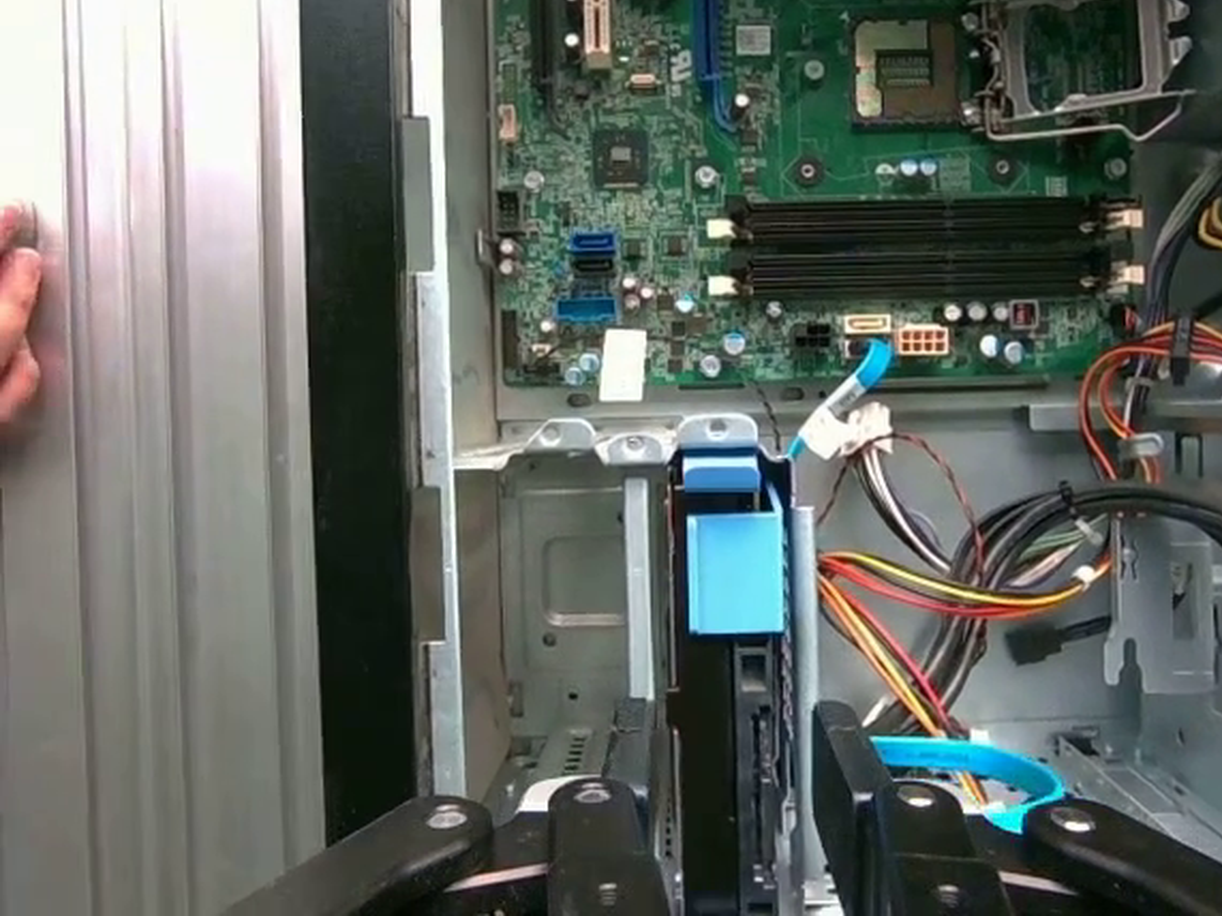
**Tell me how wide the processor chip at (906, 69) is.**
40 mm.

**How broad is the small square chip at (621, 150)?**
21 mm.

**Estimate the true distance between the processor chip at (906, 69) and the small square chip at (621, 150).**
114 mm.

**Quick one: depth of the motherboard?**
326 mm.

